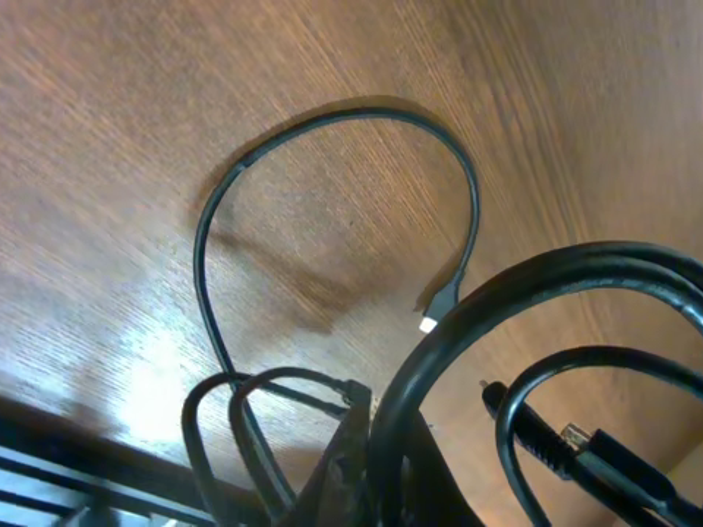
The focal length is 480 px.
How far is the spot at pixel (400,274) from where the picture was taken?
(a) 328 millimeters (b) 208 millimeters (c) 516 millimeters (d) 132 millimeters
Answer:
a
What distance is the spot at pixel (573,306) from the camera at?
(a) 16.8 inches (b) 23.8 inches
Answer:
a
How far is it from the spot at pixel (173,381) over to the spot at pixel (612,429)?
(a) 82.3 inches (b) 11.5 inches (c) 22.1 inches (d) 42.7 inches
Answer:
c
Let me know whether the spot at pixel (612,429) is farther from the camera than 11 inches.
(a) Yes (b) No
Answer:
a
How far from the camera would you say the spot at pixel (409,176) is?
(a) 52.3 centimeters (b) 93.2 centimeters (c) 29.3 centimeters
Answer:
c
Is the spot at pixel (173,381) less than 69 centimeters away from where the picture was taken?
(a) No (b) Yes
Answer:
b
